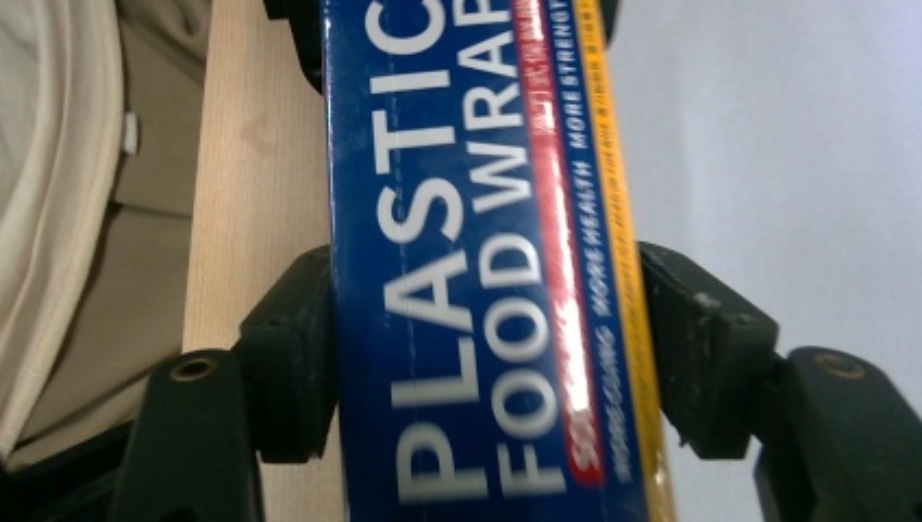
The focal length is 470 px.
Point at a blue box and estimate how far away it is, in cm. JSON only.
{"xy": [490, 270], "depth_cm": 8.2}
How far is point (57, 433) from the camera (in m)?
0.177
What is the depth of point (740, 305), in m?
0.069
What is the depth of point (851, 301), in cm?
15.6
